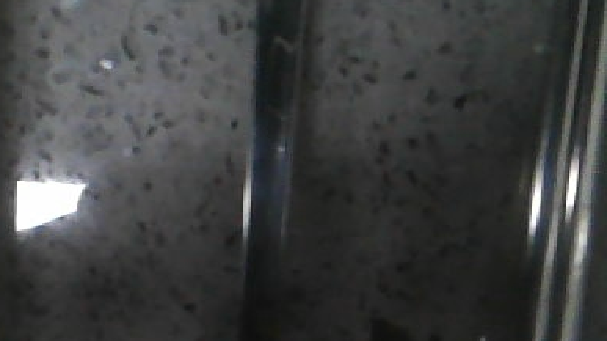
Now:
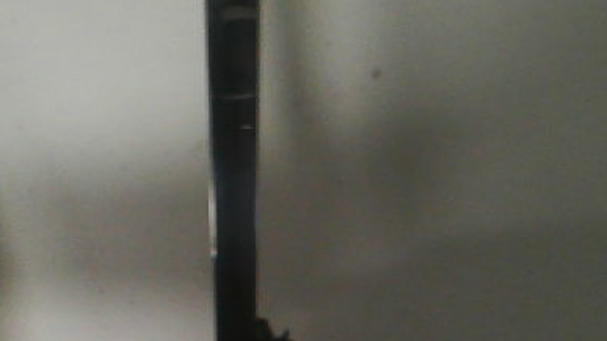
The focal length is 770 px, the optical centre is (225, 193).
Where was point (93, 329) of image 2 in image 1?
out of view
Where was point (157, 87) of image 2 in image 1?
out of view
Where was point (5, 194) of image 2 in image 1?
out of view
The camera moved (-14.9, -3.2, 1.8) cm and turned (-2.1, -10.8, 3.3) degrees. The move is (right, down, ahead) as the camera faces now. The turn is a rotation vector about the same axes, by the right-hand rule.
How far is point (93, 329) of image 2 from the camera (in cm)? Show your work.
Match in image 1: out of view, so can't triangulate
Depth by eye ≈ 14.2 cm
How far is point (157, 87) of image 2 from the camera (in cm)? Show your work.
Match in image 1: out of view, so can't triangulate
Depth by eye ≈ 13.1 cm
